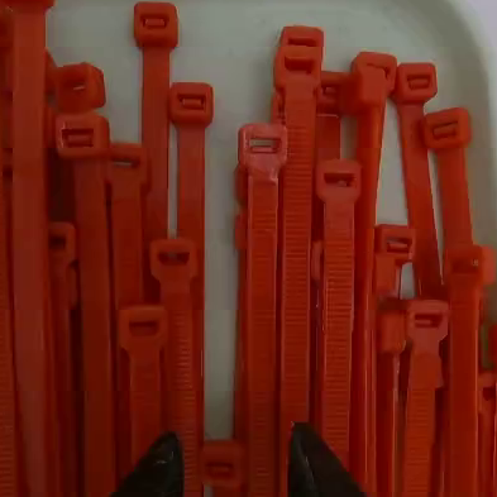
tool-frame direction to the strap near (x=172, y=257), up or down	Up.
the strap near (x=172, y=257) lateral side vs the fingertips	Left.
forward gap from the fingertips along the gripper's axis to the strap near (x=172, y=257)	0.023 meters.
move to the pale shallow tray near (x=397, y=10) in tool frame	0.036 meters right, 0.077 meters up, 0.056 meters forward.
